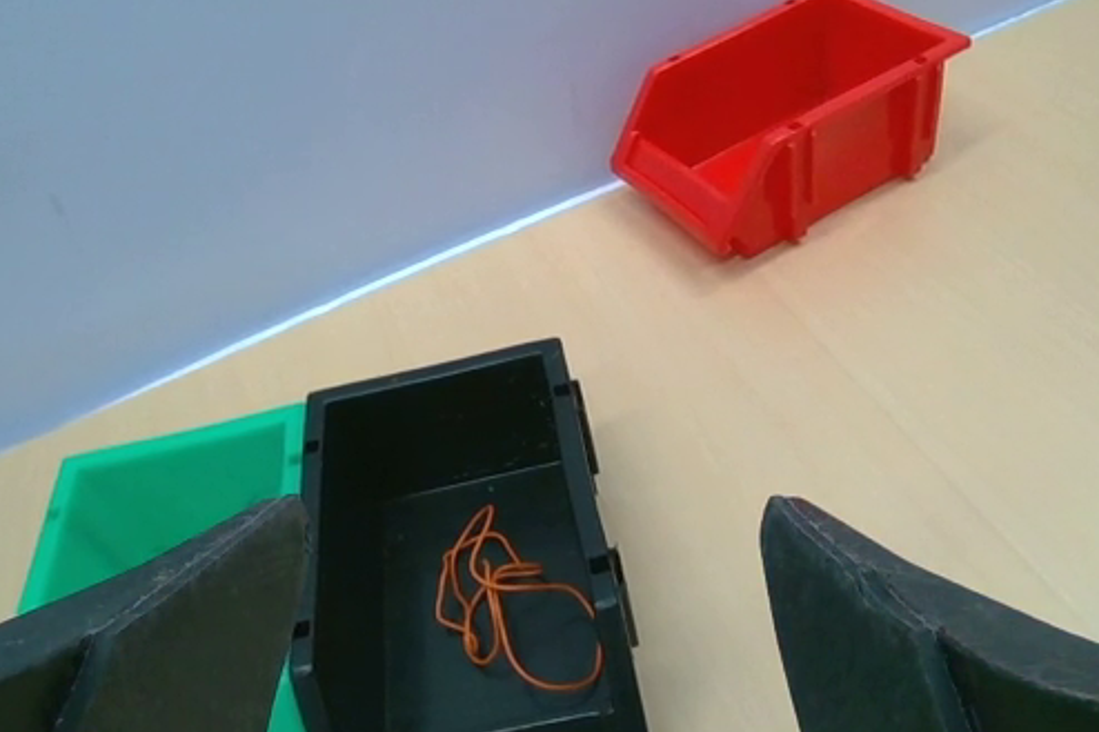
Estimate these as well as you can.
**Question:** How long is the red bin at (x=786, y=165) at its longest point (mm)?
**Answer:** Roughly 197 mm.

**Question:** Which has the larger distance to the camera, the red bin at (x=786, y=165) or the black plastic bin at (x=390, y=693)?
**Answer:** The red bin.

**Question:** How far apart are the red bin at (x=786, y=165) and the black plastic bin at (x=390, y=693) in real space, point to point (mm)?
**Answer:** Roughly 334 mm.

